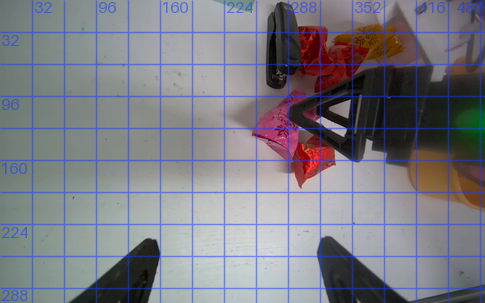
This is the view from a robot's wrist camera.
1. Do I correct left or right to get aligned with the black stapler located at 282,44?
Right
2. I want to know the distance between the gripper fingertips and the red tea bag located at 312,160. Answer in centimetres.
15.0 cm
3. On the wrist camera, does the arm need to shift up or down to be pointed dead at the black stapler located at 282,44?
Up
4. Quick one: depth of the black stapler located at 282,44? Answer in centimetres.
21.7 cm
